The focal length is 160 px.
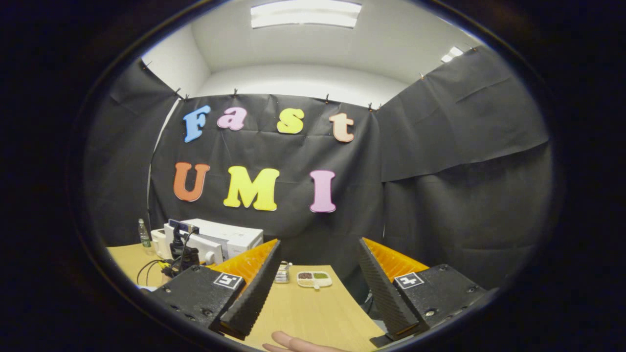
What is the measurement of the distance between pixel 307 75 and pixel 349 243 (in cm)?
219.7

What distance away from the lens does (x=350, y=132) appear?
1.167 metres

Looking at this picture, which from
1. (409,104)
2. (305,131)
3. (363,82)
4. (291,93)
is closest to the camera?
(409,104)

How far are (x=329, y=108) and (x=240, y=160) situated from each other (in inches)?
34.36

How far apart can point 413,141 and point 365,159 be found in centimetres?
40.7

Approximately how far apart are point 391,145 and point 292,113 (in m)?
0.813

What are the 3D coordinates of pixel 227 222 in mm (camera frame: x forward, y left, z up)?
(874, 577, -321)

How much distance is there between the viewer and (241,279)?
0.066 m

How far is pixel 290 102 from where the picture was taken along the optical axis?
1176 millimetres

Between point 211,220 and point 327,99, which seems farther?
point 327,99

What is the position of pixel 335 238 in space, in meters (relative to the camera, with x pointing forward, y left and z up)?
(0.959, -0.130, -0.444)

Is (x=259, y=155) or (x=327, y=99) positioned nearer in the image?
(x=259, y=155)

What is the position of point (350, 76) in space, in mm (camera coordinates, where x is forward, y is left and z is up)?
(1694, -492, 1632)

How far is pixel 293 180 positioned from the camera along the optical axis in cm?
102.6

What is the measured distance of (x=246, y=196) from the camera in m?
0.945

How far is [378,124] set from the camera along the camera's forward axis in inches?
46.65

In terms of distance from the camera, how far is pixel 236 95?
110.2 cm

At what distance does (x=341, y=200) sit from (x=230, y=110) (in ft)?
3.928

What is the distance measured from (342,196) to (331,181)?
14.0cm

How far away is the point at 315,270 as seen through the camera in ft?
2.453

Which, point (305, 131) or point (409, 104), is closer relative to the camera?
point (409, 104)

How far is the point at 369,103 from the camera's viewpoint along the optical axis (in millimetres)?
1277

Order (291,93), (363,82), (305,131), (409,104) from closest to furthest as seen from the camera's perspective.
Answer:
(409,104)
(305,131)
(291,93)
(363,82)
